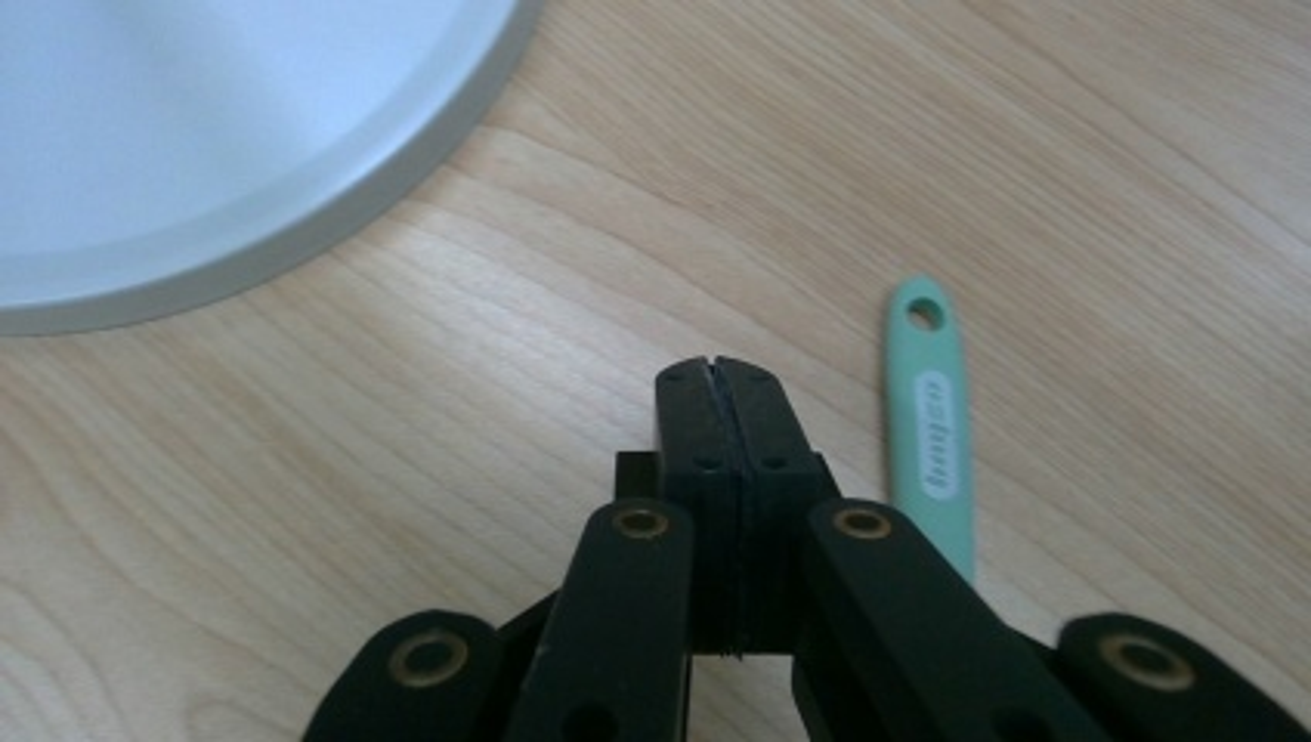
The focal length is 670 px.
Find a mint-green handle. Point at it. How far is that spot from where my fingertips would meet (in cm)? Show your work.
Where the fingertips would meet: at (707, 409), depth ≈ 11.2 cm
Mint-green handle: at (932, 418), depth ≈ 12.7 cm
Ahead = object depth - fingertip depth = 12.7 - 11.2 = 1.5 cm
Right of the fingertips ≈ 4.4 cm
Down from the fingertips ≈ 0.3 cm
Total distance = sqrt(ahead^2 + right^2 + down^2) = sqrt(1.5^2 + 4.4^2 + 0.3^2) = 4.7 cm
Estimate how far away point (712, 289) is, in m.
0.14
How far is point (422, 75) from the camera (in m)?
0.14
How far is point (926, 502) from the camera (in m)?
0.12
